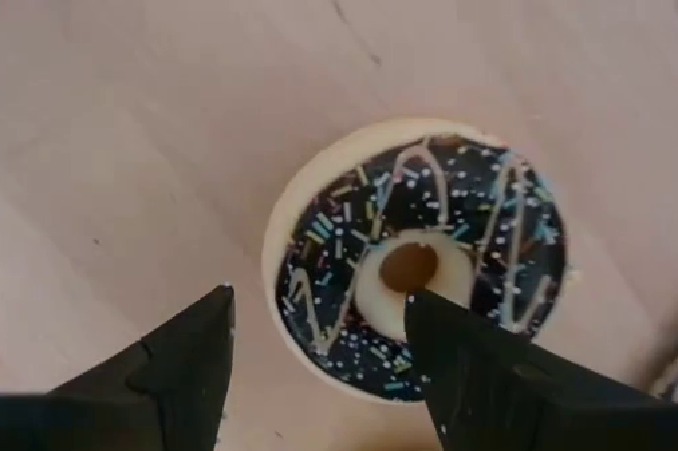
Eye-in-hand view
Looking at the image, is the donut seen at (414, 209) situated on the gripper's left or right? right
What's the forward offset of the donut seen at (414, 209) from the fingertips along the tool axis? [cm] Just the number. 0.7
From the wrist camera's point of view, how high or low is the donut seen at (414, 209) relative to the gripper's aim? [cm] Just the number. Positive means down. -2.5
